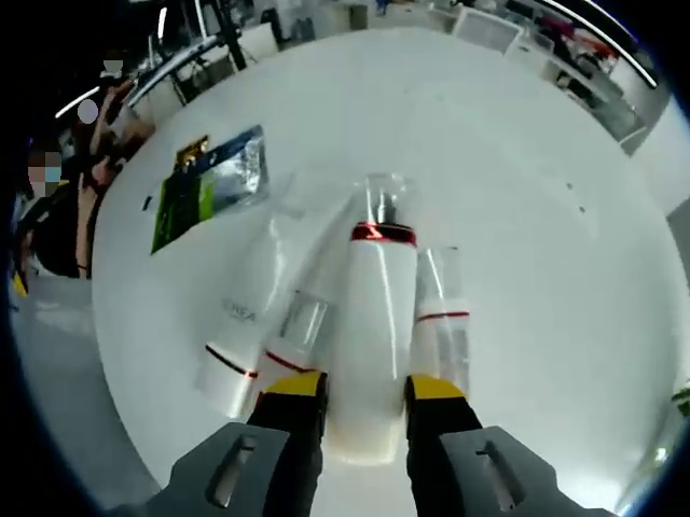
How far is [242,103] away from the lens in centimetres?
25.8

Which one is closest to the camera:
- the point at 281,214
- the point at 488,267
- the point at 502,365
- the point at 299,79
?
the point at 502,365

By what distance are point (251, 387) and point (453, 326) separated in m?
0.119

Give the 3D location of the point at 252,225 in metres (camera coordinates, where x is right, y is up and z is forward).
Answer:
(-0.088, 0.036, 0.173)

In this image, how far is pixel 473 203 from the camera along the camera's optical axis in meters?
0.168

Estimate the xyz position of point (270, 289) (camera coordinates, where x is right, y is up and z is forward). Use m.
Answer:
(-0.054, -0.012, 0.130)

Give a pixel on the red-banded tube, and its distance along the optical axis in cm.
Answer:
(373,323), 9.6 cm

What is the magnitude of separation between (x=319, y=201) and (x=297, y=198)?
0.021 metres

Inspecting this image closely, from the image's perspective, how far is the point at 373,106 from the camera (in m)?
0.221

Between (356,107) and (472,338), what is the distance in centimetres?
26.6

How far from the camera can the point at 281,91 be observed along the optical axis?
0.257 metres

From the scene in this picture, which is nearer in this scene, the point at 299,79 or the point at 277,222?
the point at 277,222

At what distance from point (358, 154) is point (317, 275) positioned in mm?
123

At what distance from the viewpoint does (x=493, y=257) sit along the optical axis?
15.2 cm

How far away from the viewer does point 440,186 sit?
17.5 cm

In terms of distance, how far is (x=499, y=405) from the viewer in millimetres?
117

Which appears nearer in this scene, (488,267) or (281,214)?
(488,267)

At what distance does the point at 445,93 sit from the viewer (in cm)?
23.3
